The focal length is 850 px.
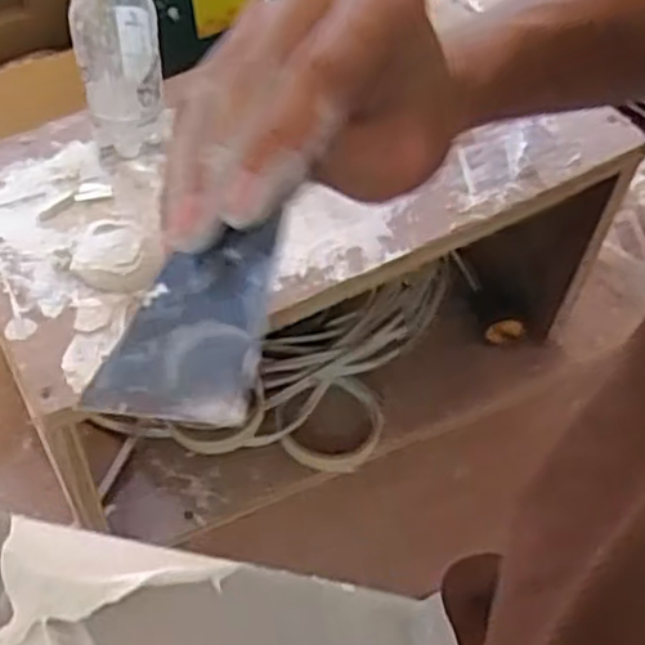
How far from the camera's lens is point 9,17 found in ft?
3.03

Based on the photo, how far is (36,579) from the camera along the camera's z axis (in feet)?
0.60

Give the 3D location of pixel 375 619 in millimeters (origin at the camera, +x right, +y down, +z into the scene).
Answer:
(8, 56, 176)

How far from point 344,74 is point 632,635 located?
0.749ft

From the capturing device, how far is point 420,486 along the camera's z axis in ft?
2.88

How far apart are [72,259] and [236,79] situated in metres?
0.32

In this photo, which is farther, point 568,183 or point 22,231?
point 568,183

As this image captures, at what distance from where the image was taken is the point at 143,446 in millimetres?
707

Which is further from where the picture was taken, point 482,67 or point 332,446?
point 332,446

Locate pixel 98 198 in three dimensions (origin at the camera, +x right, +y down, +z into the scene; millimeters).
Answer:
(-151, -83, 548)

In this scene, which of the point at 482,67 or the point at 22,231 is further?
the point at 22,231

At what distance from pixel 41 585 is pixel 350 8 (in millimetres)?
164

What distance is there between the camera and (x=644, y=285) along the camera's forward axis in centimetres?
84.2

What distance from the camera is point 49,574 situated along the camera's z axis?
0.18 meters

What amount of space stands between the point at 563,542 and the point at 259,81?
24.7 centimetres

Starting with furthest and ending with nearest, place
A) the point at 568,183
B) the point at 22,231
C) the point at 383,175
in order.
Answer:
1. the point at 568,183
2. the point at 22,231
3. the point at 383,175

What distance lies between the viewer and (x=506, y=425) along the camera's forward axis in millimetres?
846

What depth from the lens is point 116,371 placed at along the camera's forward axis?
8.26 inches

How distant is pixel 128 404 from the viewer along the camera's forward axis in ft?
0.66

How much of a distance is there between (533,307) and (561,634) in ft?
1.52

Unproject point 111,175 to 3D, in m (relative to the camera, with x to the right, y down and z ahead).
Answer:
(-0.146, -0.101, 0.562)

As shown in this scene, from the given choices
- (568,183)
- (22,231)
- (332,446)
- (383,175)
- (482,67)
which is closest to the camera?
(383,175)

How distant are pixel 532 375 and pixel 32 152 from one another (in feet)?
1.50
